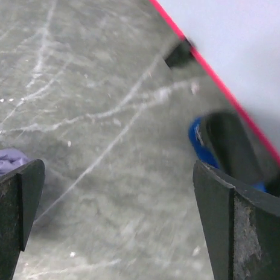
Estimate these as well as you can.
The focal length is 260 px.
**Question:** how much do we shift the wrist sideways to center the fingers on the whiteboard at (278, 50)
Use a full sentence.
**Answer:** The lateral offset of the whiteboard at (278, 50) from the gripper fingertips is 12.1 cm right.

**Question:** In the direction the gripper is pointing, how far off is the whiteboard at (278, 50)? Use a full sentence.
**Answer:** For the fingertips to be even with the whiteboard at (278, 50), the arm must advance 9.6 cm.

